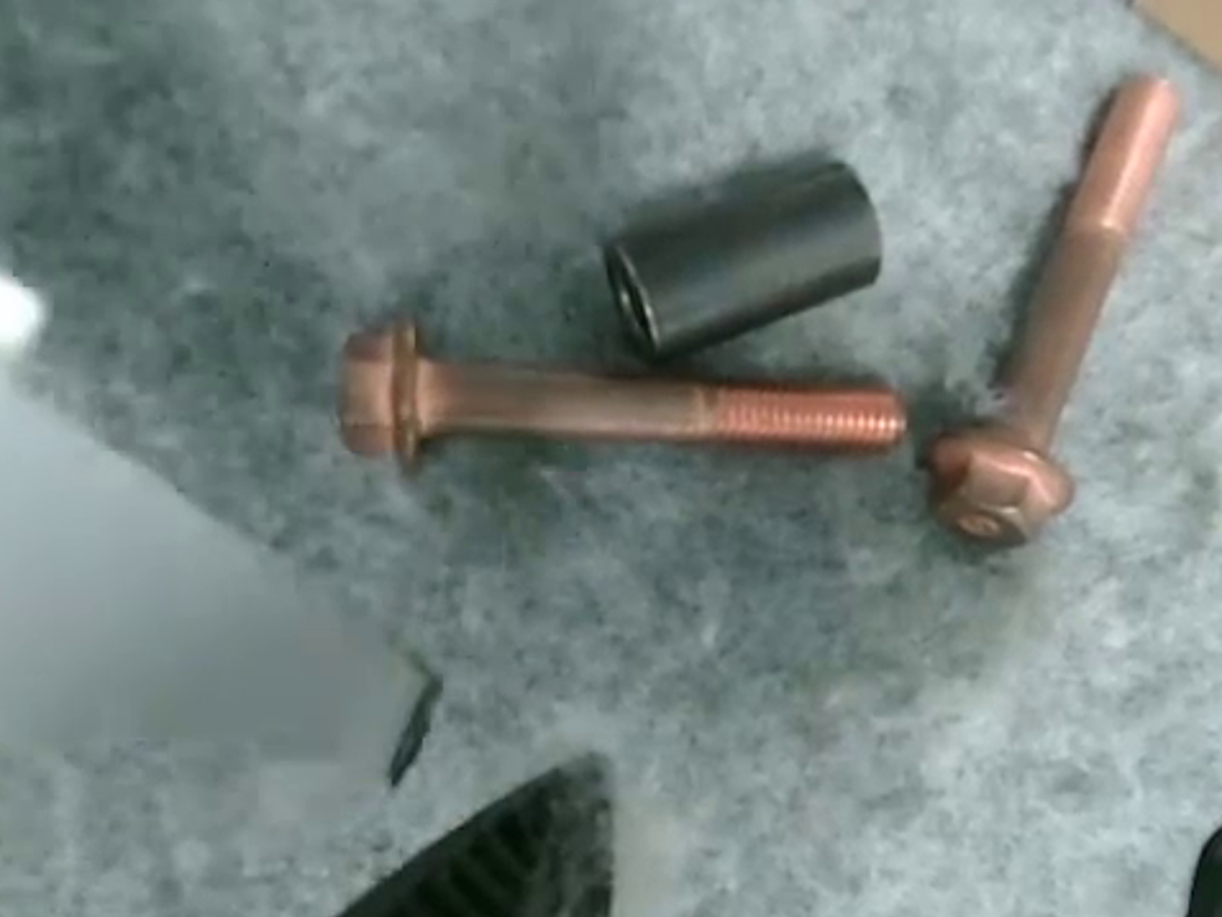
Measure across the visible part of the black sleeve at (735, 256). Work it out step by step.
Real size ≈ 3.6 cm
Edge pixels: (616, 302), (872, 204)
Size in the image = √((872 − 616)² + (302 − 204)²) = 274 px
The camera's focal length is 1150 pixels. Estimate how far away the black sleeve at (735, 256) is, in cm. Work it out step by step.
Distance = focal length × real size ÷ size in the image = 1150 × 3.6 ÷ 274 = 15.1 cm
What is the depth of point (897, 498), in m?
0.164
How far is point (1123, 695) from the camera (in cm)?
16.4
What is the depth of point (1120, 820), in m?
0.162
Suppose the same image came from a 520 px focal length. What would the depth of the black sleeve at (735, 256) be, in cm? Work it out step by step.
Distance = focal length × real size ÷ size in the image = 520 × 3.6 ÷ 274 = 6.8 cm
